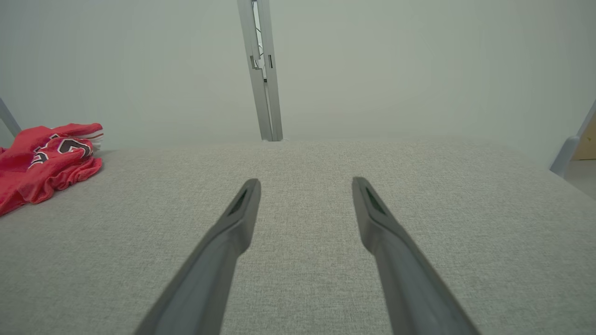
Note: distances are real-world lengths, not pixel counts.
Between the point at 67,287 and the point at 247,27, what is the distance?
2.136 ft

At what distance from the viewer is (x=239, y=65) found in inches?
26.62

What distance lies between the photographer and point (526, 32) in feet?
1.857

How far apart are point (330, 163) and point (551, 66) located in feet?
2.409

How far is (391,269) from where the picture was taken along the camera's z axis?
6.9cm

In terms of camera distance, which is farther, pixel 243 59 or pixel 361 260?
pixel 243 59

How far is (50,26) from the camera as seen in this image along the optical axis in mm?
642

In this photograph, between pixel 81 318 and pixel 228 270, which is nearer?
pixel 228 270

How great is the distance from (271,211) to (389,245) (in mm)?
216

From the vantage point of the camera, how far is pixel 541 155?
0.736 metres

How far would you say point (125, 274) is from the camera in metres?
0.221

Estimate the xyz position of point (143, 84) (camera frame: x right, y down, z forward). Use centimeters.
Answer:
(-49.5, -26.3, 72.7)

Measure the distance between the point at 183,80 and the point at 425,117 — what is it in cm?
75.9

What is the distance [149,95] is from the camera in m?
0.745

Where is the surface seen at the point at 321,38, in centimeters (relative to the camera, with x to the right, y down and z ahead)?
(6.4, -34.9, 62.3)

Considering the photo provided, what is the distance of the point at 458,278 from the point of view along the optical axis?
200 millimetres

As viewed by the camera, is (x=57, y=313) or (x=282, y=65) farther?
(x=282, y=65)

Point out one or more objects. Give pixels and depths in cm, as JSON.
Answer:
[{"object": "garment", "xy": [44, 158], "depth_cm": 35.5}]
